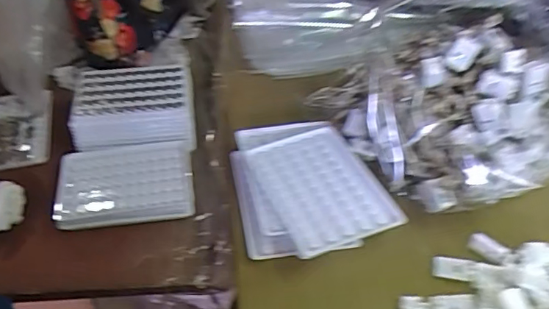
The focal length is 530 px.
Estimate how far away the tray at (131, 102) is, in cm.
59.1
